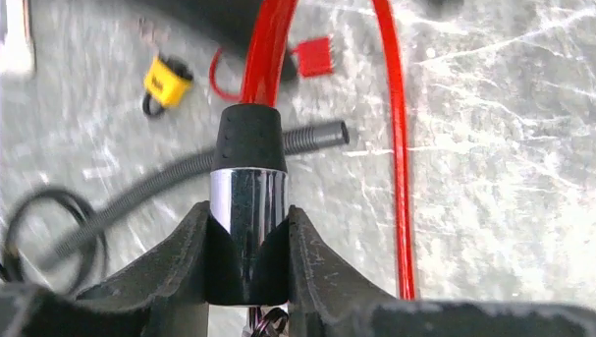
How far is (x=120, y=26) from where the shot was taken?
0.502 metres

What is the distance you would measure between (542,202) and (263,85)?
30.0 centimetres

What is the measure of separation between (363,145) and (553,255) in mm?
176

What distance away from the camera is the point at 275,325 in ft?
0.409

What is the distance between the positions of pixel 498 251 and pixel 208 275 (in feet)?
1.031

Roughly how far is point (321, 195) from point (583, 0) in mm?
267

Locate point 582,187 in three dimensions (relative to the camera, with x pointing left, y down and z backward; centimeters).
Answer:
(-22.2, 1.4, -34.3)

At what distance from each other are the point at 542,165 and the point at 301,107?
0.699 feet

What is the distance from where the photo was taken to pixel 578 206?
13.51 inches

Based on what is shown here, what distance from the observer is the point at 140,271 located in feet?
0.280

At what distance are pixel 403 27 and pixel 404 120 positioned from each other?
0.087 m

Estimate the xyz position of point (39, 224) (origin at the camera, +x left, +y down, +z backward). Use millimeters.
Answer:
(339, 73, -533)

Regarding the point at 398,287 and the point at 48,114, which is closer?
the point at 398,287

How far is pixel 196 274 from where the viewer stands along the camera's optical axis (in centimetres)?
9.4

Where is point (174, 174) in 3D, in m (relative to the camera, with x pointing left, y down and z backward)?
(0.131, 0.006, -0.441)

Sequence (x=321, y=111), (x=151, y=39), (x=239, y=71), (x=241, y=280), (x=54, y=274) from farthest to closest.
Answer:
(x=54, y=274) → (x=151, y=39) → (x=239, y=71) → (x=321, y=111) → (x=241, y=280)

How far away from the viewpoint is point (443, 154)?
0.376 meters

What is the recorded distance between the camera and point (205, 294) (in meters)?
0.116

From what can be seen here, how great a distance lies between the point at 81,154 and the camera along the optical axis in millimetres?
515

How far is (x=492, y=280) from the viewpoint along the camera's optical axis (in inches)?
14.19

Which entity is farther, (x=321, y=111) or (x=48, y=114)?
(x=48, y=114)

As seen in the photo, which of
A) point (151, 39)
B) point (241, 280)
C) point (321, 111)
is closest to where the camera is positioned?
point (241, 280)

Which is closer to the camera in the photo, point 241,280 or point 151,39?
point 241,280
